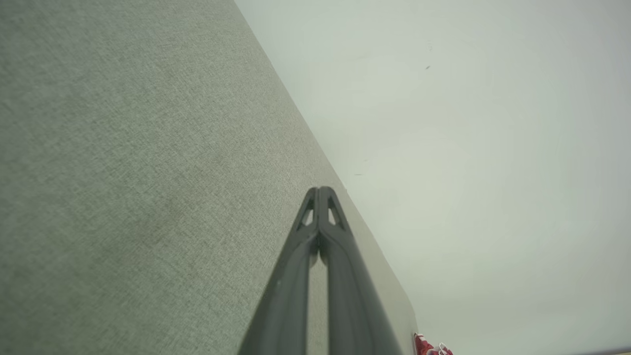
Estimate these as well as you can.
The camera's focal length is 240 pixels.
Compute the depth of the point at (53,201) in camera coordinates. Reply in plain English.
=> Depth: 4.6 inches.
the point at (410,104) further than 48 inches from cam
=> no
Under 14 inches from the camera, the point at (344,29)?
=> no
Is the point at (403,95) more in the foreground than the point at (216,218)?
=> no
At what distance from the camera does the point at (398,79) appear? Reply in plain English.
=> It's about 20.9 inches away.
